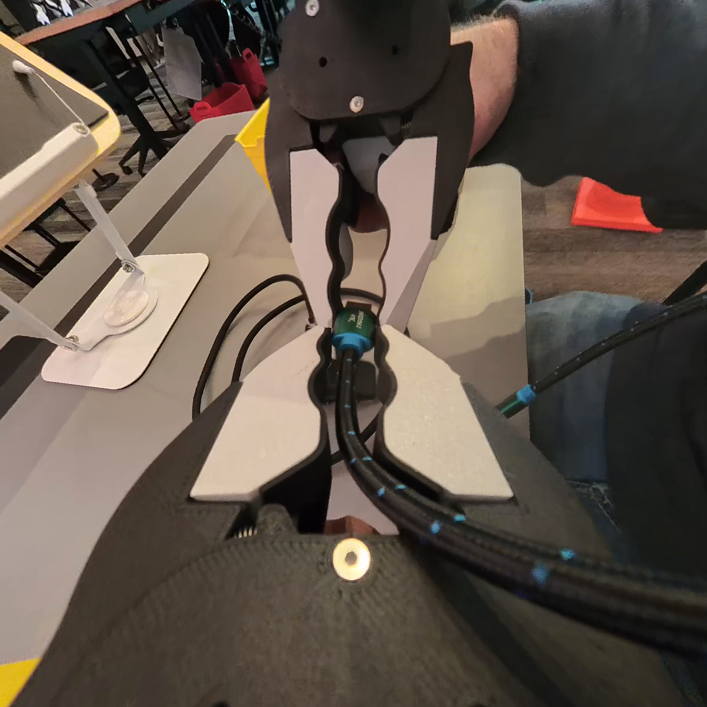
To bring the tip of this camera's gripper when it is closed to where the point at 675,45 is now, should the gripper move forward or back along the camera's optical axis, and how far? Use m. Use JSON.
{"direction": "forward", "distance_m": 0.024}

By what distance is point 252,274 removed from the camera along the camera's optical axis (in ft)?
1.329

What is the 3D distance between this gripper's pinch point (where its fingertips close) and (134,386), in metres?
0.327

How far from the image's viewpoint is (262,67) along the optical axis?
3.394 metres

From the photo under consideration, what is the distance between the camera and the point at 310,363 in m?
0.101

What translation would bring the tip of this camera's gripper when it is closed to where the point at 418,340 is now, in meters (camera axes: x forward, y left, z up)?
(0.153, -0.064, 0.003)

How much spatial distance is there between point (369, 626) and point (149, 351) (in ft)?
1.346

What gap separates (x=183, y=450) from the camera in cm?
7.2

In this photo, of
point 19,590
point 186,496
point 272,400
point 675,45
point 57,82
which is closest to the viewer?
point 186,496

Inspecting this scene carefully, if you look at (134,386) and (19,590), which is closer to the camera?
(19,590)

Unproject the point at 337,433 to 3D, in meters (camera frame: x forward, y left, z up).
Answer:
(0.087, 0.005, -0.023)

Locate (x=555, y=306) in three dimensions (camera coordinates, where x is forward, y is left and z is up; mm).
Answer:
(328, -224, 52)

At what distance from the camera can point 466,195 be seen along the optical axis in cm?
39.5

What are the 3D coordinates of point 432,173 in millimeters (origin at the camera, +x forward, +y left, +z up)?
(126, -34, 76)

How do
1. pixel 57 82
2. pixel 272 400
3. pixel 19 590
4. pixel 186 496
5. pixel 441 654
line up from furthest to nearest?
pixel 57 82 → pixel 19 590 → pixel 272 400 → pixel 186 496 → pixel 441 654

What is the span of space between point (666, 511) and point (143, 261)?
0.651 m

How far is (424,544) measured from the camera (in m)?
0.051

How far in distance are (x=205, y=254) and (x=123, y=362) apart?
194mm

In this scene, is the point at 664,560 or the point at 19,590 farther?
the point at 19,590

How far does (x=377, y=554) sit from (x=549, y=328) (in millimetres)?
332

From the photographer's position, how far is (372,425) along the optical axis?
0.816 ft

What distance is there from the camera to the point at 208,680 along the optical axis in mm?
38

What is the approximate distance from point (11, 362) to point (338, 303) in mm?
538

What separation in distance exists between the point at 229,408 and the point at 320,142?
127mm

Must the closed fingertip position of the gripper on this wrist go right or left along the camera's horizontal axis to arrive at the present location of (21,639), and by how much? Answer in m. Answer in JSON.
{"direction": "left", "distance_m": 0.257}

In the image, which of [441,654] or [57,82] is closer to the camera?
[441,654]

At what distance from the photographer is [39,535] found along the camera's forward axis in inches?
10.67
